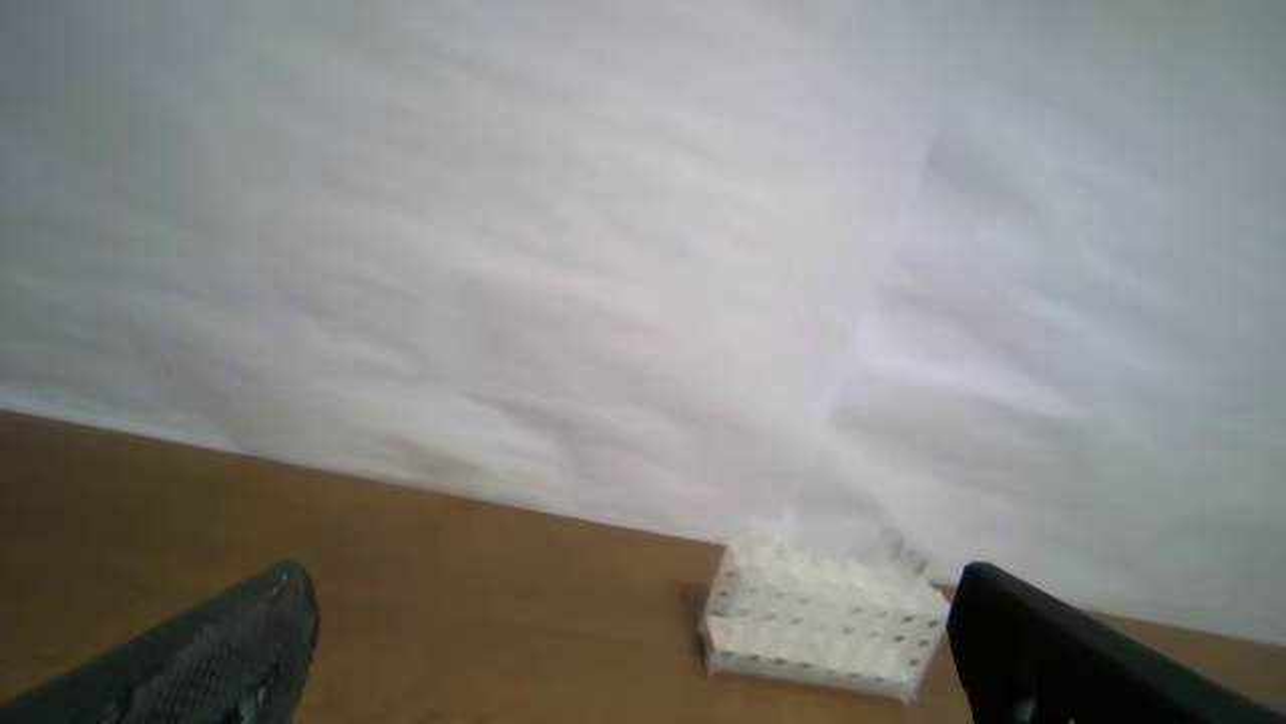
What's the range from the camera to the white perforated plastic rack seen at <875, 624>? ~51.5cm
